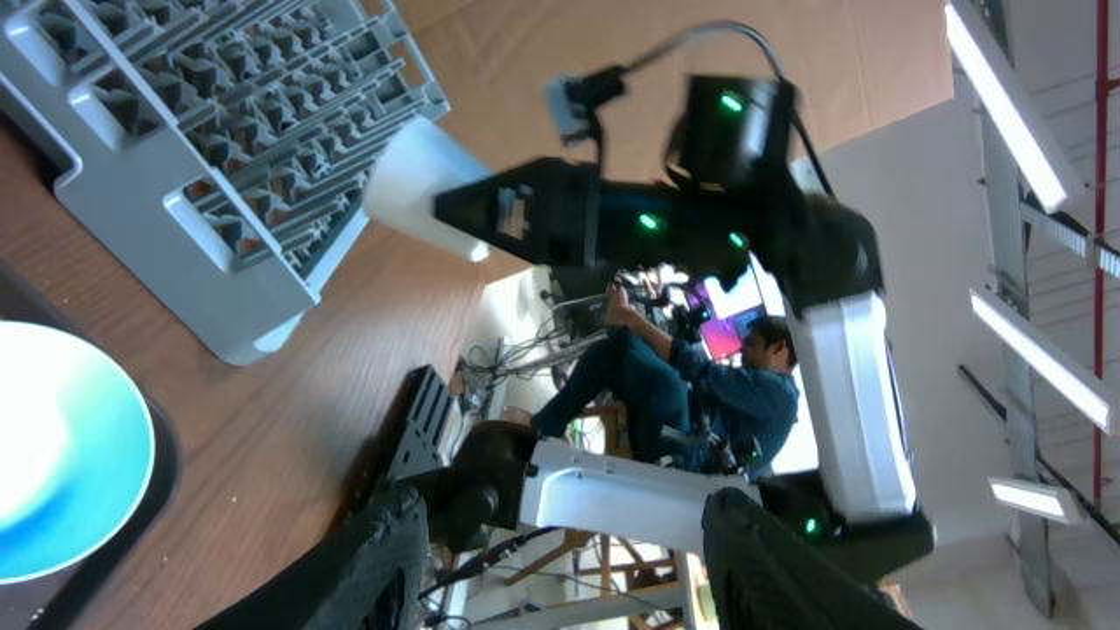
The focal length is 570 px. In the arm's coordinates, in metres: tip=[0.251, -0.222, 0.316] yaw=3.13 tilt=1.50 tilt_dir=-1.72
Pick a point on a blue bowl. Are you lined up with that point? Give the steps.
Blue bowl: at (76, 420)
Spot straight below the gripper: left of the picture
Offset right in the picture ≈ 0.012 m
Offset up in the picture ≈ 0.161 m
Picture right, in the arm's axes = (cos(yaw), sin(yaw)) = (cos(3.13), sin(3.13)) = (-1.000, 0.012)
Picture up, in the arm's axes = (-sin(yaw), cos(yaw)) = (-0.012, -1.000)
Move = offset right × picture right + offset up × picture up = 0.012 × (-1.000, 0.012) + 0.161 × (-0.012, -1.000) = (-0.014, -0.161) m
Target = tip + move = (0.251, -0.222) + (-0.014, -0.161) = (0.237, -0.383) m
Length of the move = √((-0.014)² + (-0.161)²) = 0.162 m
Lined up (within 0.02 m)? 0.162 ≥ 0.02, so no
